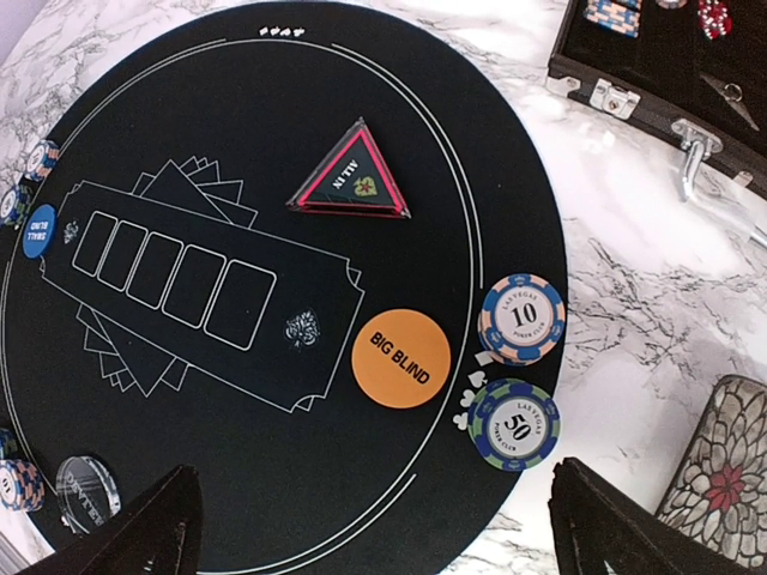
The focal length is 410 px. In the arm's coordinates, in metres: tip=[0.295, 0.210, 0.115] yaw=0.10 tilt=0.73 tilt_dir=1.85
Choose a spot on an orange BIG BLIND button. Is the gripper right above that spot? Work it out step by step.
Orange BIG BLIND button: at (400, 353)
Going straight down, the gripper lands at: (410, 444)
Error right in the image ≈ -0.003 m
Error up in the image ≈ 0.046 m
Image right, in the arm's axes = (cos(yaw), sin(yaw)) = (cos(0.10), sin(0.10)) = (0.995, 0.100)
Image up, in the arm's axes = (-sin(yaw), cos(yaw)) = (-0.100, 0.995)
Move = error right × image right + error up × image up = -0.003 × (0.995, 0.100) + 0.046 × (-0.100, 0.995) = (-0.008, 0.045) m
New position = tip + move = (0.295, 0.210) + (-0.008, 0.045) = (0.287, 0.255) m
Length of the move = √((-0.008)² + 0.045²) = 0.046 m
Lined up (within 0.02 m)? 0.046 ≥ 0.02, so no
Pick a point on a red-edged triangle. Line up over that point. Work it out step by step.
Red-edged triangle: at (352, 182)
Going straight down, the gripper lands at: (410, 444)
Error right in the image ≈ -0.027 m
Error up in the image ≈ 0.139 m
Image right, in the arm's axes = (cos(yaw), sin(yaw)) = (cos(0.10), sin(0.10)) = (0.995, 0.100)
Image up, in the arm's axes = (-sin(yaw), cos(yaw)) = (-0.100, 0.995)
Move = error right × image right + error up × image up = -0.027 × (0.995, 0.100) + 0.139 × (-0.100, 0.995) = (-0.041, 0.136) m
New position = tip + move = (0.295, 0.210) + (-0.041, 0.136) = (0.254, 0.346) m
Length of the move = √((-0.041)² + 0.136²) = 0.142 m
Already lined up (within 0.02 m)? 0.142 ≥ 0.02, so no
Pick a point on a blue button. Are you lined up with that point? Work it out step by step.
Blue button: at (41, 227)
Going straight down, the gripper lands at: (410, 444)
Error right in the image ≈ -0.304 m
Error up in the image ≈ 0.146 m
Image right, in the arm's axes = (cos(yaw), sin(yaw)) = (cos(0.10), sin(0.10)) = (0.995, 0.100)
Image up, in the arm's axes = (-sin(yaw), cos(yaw)) = (-0.100, 0.995)
Move = error right × image right + error up × image up = -0.304 × (0.995, 0.100) + 0.146 × (-0.100, 0.995) = (-0.317, 0.115) m
New position = tip + move = (0.295, 0.210) + (-0.317, 0.115) = (-0.022, 0.325) m
Length of the move = √((-0.317)² + 0.115²) = 0.337 m
Lined up (within 0.02 m)? 0.337 ≥ 0.02, so no
